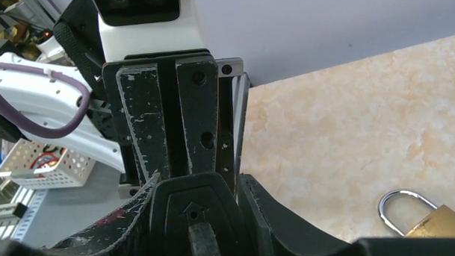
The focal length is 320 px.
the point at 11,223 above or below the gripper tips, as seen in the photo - below
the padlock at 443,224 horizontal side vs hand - right
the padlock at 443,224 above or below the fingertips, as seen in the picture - below
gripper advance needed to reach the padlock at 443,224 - 64 mm
